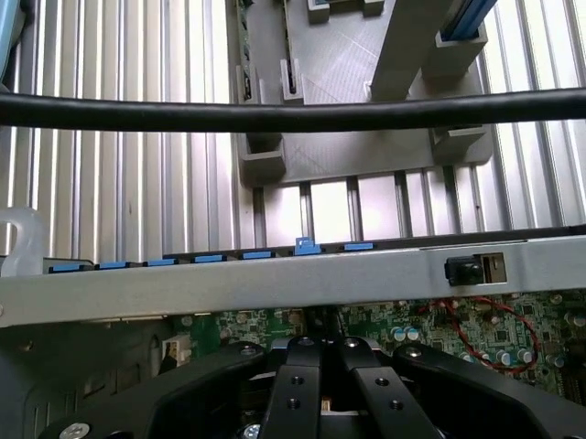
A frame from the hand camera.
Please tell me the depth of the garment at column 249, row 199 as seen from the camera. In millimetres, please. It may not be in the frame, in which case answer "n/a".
n/a

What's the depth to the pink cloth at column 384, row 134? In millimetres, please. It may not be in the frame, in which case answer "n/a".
n/a

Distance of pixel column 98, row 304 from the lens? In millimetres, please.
123 mm

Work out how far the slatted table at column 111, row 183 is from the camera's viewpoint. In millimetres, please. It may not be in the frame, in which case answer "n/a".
311 mm

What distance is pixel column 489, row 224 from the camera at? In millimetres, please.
288 mm

